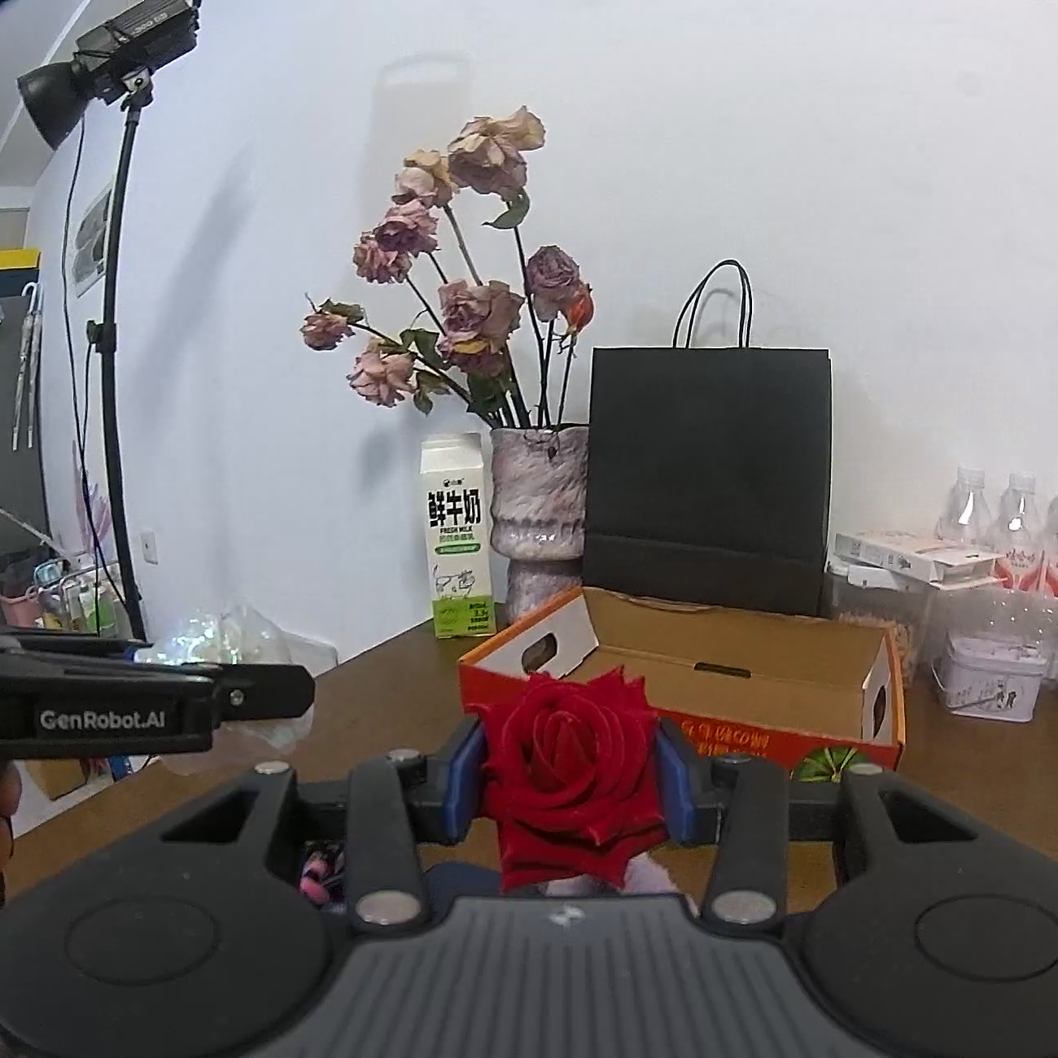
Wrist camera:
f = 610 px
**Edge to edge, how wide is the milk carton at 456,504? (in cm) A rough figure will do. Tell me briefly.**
roughly 7 cm

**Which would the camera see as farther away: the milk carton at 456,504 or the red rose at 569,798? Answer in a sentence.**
The milk carton, it's more distant.

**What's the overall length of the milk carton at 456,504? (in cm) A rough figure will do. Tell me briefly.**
around 23 cm

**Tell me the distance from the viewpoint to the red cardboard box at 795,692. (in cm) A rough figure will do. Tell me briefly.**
55 cm from the camera.

